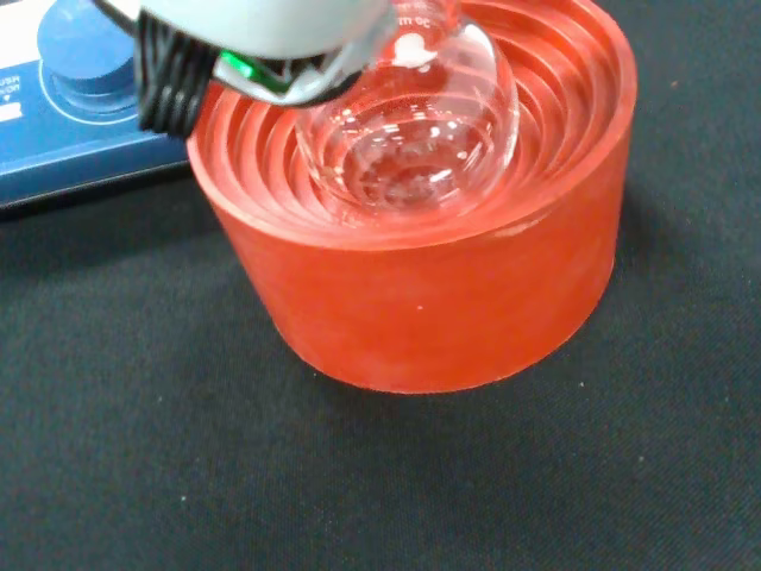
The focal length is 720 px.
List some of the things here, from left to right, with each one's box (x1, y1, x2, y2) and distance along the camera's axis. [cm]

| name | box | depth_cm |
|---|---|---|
| blue laboratory device | [0, 0, 187, 208] | 20.4 |
| red round flask stand | [189, 0, 636, 394] | 13.9 |
| clear glass flask | [296, 0, 518, 214] | 15.4 |

